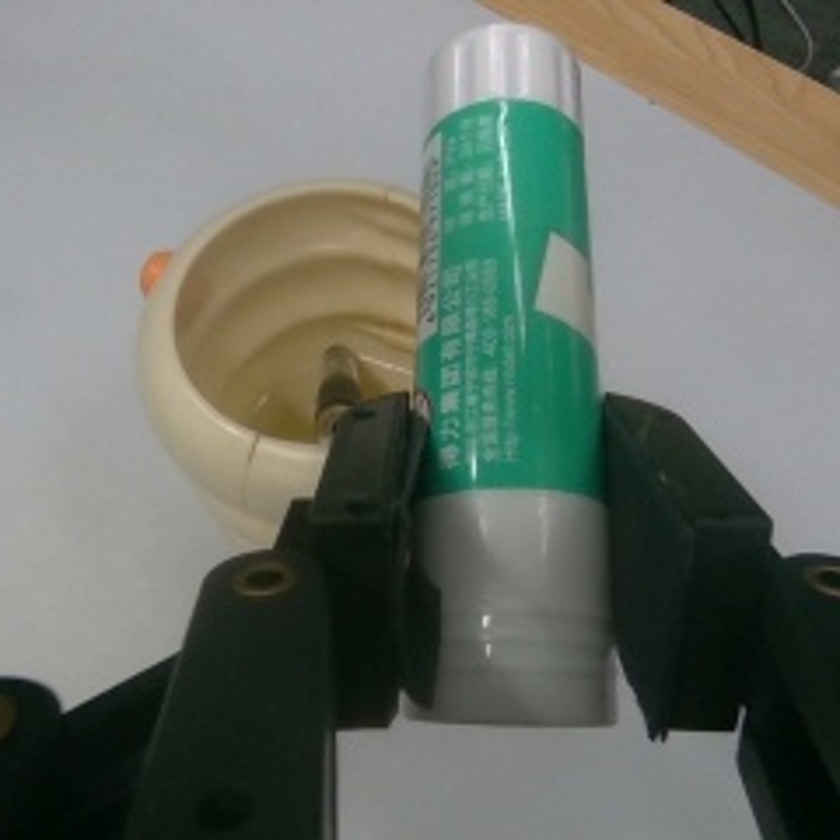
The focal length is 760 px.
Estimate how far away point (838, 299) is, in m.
0.316
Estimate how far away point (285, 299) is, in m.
0.243
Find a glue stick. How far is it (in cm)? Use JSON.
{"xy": [509, 509], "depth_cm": 9.0}
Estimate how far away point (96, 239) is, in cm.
32.5
